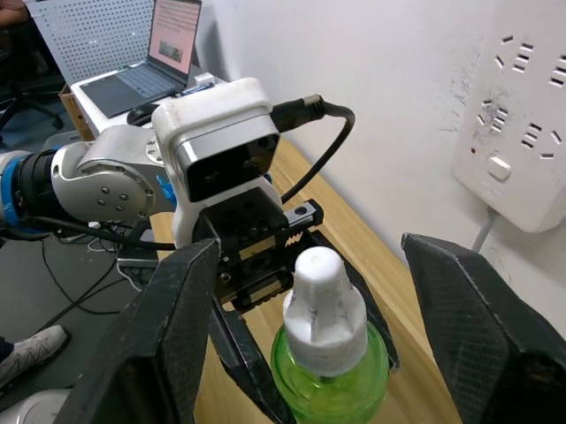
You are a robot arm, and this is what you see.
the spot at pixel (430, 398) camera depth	328 mm
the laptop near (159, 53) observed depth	945 mm
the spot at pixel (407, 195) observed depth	413 mm
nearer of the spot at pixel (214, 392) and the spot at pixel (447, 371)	the spot at pixel (447, 371)
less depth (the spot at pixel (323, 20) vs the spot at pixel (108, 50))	the spot at pixel (323, 20)
